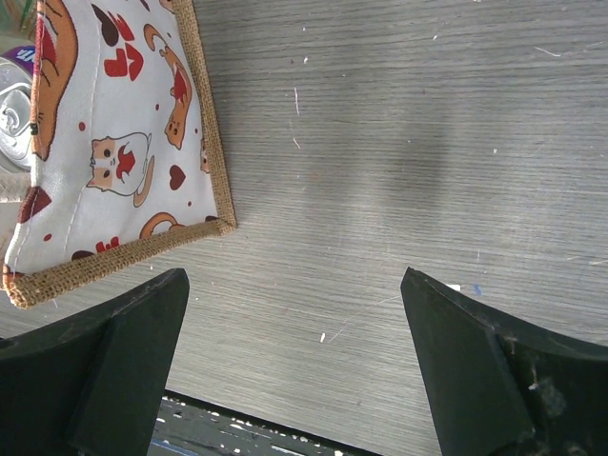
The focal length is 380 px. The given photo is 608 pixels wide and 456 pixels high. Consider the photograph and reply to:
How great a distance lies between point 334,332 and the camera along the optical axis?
0.279 meters

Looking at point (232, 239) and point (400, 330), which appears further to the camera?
point (232, 239)

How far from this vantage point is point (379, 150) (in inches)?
9.22

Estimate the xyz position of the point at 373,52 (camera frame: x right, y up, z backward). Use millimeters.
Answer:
(41, 103, -221)

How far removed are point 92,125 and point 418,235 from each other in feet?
0.622

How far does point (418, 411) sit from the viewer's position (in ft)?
0.894

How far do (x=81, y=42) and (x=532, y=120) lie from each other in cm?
22.0

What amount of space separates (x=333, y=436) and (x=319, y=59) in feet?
0.938

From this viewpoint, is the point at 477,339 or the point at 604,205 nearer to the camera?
the point at 477,339

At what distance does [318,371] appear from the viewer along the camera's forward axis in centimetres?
29.2

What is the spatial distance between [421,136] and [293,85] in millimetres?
87

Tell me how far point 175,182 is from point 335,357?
0.172 metres

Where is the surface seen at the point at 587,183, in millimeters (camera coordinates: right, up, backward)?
(153, 24, -203)

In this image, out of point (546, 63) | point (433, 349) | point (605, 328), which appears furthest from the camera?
point (605, 328)

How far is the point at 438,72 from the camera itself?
212 mm

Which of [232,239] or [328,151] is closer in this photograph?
[328,151]

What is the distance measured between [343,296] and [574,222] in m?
0.146

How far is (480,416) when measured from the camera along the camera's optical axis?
0.086 m

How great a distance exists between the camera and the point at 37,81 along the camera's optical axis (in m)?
0.126

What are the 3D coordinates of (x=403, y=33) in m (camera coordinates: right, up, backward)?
(0.057, 0.110, -0.213)

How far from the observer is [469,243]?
9.09 inches

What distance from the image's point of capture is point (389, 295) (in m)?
0.257

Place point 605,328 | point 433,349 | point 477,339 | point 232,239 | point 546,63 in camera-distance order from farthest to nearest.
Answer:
point 232,239, point 605,328, point 546,63, point 433,349, point 477,339
